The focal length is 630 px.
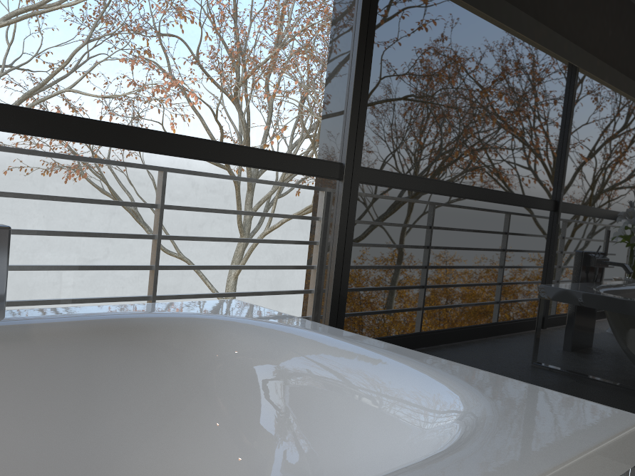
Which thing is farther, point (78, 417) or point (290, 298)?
point (290, 298)

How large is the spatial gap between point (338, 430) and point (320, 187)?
6032mm

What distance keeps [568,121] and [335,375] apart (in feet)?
5.27

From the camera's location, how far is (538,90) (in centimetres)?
266

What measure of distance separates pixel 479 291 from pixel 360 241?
2.43 feet

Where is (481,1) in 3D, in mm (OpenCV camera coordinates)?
(742, -1069, 2864)

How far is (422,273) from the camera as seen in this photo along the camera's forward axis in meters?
3.04

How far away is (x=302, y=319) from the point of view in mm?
1908

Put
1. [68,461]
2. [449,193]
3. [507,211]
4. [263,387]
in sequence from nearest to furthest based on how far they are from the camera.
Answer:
[68,461] → [263,387] → [507,211] → [449,193]

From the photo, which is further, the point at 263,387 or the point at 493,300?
the point at 493,300

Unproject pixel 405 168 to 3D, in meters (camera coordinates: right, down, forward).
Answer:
(0.43, -0.34, 3.13)

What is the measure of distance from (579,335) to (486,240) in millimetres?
562

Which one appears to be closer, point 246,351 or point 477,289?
point 246,351

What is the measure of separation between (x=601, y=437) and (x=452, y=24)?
2.31 m

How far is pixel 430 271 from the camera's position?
301cm

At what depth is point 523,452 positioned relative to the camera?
986 millimetres

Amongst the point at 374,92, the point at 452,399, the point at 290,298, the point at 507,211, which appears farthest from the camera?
the point at 290,298

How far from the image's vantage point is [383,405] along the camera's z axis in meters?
1.44

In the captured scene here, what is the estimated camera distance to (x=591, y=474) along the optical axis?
1040 millimetres

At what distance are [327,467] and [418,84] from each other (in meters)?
2.10

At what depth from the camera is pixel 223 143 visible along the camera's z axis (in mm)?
2783

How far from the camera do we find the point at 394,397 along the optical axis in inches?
56.2

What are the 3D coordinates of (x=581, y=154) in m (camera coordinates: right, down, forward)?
(1.06, -0.33, 2.52)
